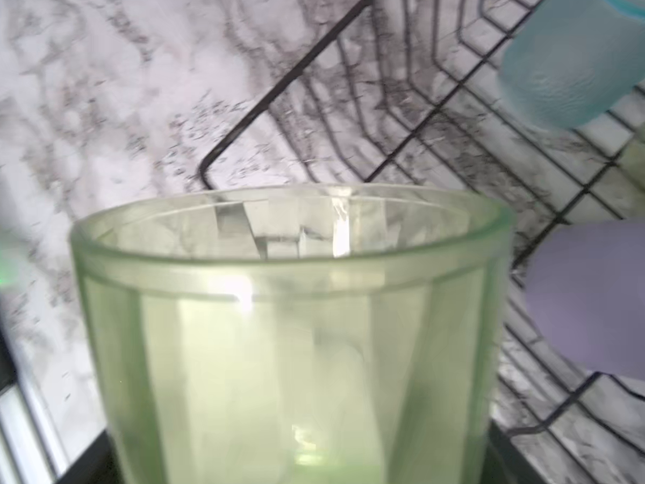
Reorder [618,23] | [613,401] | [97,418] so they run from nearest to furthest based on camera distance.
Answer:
[618,23] < [613,401] < [97,418]

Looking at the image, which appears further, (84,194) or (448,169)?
(84,194)

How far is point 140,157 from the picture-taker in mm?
316

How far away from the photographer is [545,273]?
23.0 cm

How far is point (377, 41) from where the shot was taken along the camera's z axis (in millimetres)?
305

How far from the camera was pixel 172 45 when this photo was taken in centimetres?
32.2

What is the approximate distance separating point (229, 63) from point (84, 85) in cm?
14.9

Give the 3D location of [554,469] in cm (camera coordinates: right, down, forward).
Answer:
(15.5, 14.1, 27.0)

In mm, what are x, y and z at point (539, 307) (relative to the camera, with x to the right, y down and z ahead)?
(131, 36, 235)

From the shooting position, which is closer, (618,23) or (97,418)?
(618,23)

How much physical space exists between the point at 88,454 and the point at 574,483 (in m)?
0.310

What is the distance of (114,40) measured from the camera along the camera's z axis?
328 mm

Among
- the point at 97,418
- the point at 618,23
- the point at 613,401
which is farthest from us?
the point at 97,418

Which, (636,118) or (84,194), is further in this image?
(84,194)

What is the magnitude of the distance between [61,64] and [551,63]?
42.1 centimetres

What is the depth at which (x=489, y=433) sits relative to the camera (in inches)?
3.24

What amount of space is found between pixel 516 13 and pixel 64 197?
427 millimetres

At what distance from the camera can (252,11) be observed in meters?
0.318

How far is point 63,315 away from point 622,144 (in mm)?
472

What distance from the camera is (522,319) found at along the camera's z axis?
279mm

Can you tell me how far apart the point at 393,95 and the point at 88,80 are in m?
0.293

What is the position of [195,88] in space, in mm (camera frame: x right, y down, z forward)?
(-118, -134, 317)

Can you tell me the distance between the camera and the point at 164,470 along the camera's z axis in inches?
1.92
